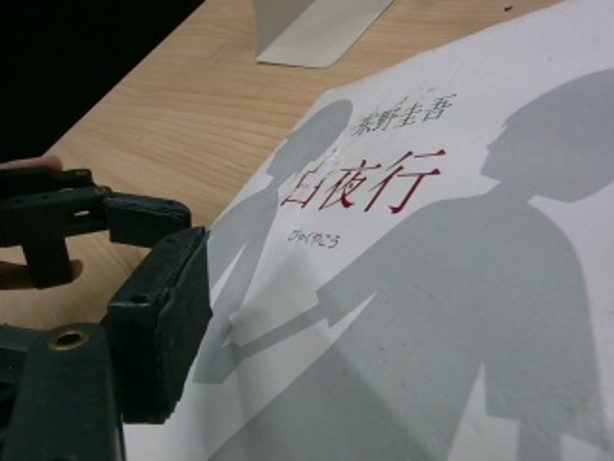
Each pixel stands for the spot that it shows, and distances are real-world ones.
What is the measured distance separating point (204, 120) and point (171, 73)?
5.16 inches

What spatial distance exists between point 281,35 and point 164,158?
0.459 feet

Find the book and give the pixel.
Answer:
(457, 267)

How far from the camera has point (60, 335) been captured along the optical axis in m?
0.07

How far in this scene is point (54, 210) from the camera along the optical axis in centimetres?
17.7

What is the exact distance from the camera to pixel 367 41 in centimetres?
27.9

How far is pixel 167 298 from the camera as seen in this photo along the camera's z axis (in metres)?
0.07

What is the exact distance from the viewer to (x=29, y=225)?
0.578 feet

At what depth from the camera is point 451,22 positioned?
0.816 feet

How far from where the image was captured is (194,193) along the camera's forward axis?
0.865ft

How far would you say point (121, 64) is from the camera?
0.63 metres

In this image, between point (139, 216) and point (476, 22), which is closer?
point (139, 216)

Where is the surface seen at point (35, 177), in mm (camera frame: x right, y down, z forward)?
(-130, -25, 193)

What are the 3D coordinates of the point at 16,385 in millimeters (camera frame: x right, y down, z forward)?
(-77, 41, 107)

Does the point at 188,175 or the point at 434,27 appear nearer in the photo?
the point at 434,27

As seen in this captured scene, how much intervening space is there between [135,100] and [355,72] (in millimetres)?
254

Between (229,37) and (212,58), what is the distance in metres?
0.03

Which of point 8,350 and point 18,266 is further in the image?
point 18,266
